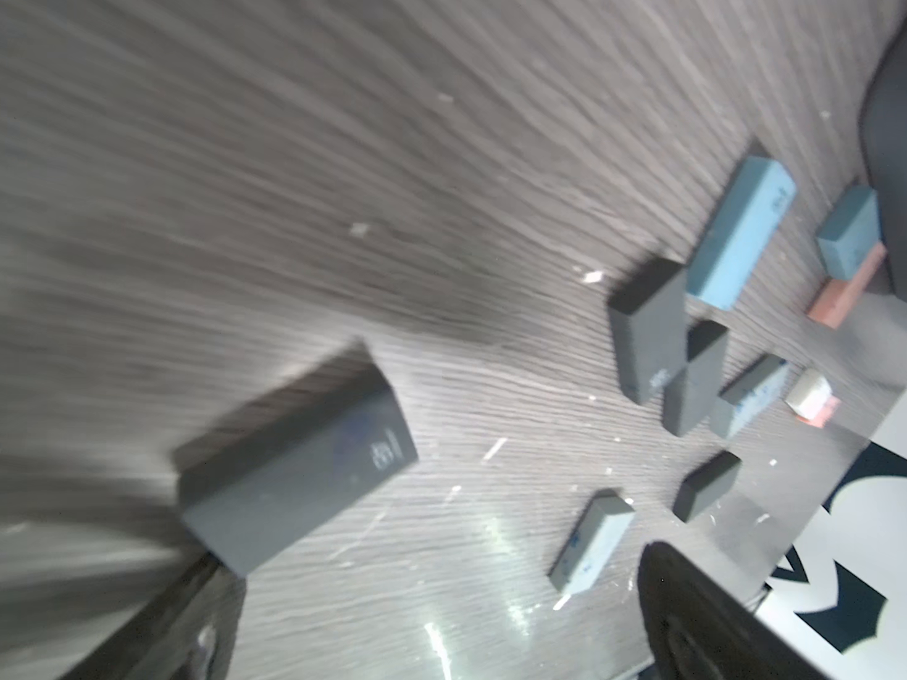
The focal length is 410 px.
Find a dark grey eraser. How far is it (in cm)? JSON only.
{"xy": [646, 306], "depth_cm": 12.1}
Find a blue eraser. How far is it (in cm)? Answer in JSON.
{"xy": [757, 201], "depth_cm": 12.8}
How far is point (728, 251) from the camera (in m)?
0.132
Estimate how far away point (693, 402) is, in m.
0.169
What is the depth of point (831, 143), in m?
0.157
